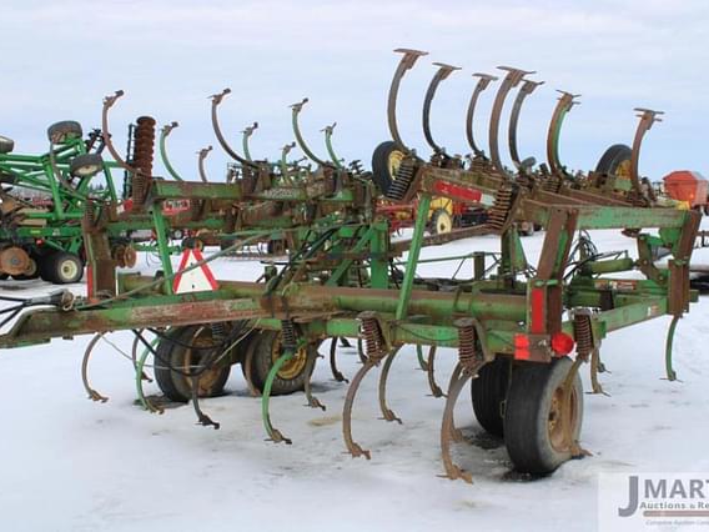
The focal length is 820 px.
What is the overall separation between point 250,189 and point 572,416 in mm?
3067

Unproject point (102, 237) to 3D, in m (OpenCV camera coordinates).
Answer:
(-2.01, -0.22, 6.56)

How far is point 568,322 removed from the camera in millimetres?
4639

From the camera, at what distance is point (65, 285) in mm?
16315

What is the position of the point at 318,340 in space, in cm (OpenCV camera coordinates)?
(-24, 51, 561)

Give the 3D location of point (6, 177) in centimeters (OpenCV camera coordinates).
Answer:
(-628, -159, 1488)

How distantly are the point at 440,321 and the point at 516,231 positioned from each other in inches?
74.7

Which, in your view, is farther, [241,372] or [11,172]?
[11,172]

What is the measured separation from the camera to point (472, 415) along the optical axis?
19.8ft

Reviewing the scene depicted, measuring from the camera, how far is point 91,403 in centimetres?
655

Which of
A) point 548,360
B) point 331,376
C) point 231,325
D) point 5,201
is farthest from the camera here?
point 5,201

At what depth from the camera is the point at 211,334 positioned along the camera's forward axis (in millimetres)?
6483

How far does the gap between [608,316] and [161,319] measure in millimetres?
2610

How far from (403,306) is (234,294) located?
155 cm

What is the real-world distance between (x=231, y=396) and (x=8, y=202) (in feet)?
32.1

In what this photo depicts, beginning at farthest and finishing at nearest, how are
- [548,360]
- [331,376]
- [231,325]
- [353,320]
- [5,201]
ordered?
[5,201]
[331,376]
[231,325]
[353,320]
[548,360]

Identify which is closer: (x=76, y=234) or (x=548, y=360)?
(x=548, y=360)

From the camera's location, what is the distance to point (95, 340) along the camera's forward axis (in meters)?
6.29

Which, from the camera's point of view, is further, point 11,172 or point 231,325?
point 11,172

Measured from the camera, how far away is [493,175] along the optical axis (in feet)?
17.1

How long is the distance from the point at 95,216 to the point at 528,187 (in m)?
3.42

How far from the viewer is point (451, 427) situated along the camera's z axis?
16.3 feet

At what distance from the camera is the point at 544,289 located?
4276 millimetres
